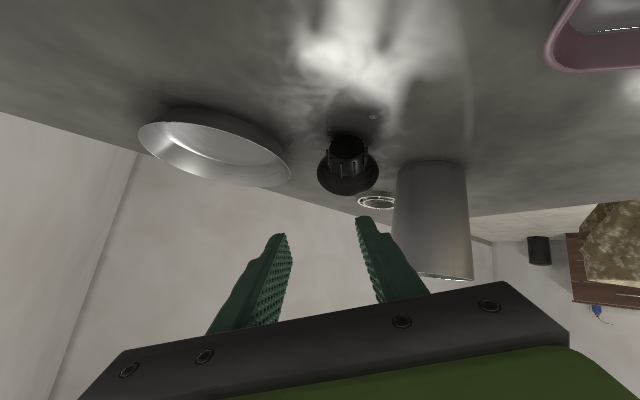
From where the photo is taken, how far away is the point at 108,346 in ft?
5.31

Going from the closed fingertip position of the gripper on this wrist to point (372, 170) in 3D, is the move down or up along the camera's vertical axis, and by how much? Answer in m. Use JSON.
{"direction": "up", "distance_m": 0.053}

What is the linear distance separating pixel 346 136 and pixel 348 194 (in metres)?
0.05

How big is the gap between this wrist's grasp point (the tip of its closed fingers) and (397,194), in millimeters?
103

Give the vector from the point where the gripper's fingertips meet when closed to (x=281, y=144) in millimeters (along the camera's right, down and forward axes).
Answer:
(-39, -81, 61)

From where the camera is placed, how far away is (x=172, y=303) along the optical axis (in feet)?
6.01

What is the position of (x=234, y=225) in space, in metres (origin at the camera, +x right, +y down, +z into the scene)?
(-0.713, 0.213, 2.151)

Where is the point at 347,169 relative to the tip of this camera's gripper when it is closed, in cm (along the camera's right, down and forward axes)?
(1.9, -5.2, 1.6)

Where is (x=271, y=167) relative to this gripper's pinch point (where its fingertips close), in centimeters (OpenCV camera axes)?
(-5.7, -6.6, 11.0)

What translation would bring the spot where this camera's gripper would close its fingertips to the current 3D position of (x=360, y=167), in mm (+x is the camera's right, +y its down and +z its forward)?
(30, -54, 19)

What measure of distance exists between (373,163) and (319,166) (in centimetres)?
4.6

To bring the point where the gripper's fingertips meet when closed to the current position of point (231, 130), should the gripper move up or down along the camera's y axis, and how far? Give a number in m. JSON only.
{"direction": "up", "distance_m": 0.080}

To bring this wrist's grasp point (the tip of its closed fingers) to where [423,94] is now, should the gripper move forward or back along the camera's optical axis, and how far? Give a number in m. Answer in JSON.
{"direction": "back", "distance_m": 0.027}

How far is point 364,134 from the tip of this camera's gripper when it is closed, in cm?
9.2

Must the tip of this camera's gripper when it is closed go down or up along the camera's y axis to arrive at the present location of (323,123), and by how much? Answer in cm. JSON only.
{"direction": "up", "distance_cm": 8.8}

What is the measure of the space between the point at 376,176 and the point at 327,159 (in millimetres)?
43

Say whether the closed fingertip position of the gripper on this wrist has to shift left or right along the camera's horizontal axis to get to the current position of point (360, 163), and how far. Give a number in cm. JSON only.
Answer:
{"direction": "right", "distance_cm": 2.9}

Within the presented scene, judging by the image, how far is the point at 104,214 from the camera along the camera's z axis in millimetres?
1452

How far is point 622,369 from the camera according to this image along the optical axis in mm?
2856

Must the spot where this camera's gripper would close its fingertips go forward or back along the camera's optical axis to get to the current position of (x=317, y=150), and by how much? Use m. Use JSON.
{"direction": "forward", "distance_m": 0.063}
